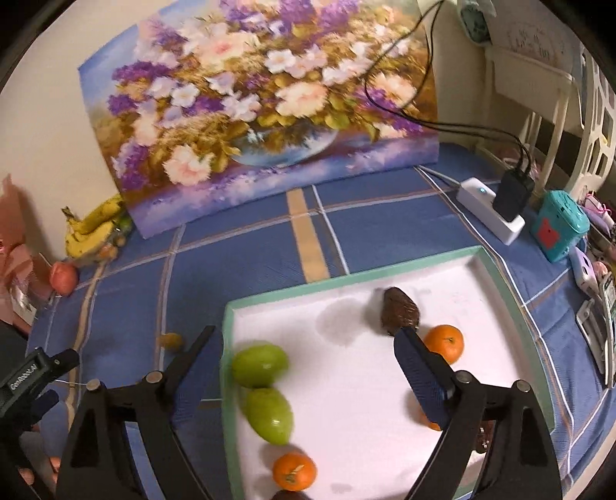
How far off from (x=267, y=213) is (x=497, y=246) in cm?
34.4

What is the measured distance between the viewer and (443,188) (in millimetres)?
330

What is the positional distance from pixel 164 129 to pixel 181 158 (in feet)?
0.19

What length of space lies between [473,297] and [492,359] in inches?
2.91

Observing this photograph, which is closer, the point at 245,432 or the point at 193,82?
the point at 245,432

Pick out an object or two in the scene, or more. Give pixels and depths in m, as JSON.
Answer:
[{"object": "brown scaly fruit", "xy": [399, 316], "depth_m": 0.194}]

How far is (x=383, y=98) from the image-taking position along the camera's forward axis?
0.29 metres

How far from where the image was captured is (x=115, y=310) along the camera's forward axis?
0.28m

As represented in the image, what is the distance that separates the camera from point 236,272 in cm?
28.6

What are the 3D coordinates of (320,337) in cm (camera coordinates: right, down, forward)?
(1.3, 7.2, 22.2)

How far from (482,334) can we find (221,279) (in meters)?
0.31

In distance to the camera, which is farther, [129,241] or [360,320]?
[129,241]

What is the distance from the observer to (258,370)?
0.589 feet

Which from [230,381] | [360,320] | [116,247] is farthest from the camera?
[116,247]

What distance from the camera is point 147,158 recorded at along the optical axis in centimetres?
29.4

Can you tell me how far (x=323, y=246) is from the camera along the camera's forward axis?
283mm

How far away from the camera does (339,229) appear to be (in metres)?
0.30

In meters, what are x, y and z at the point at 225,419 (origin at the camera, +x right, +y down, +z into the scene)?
(-0.069, 0.131, 0.159)
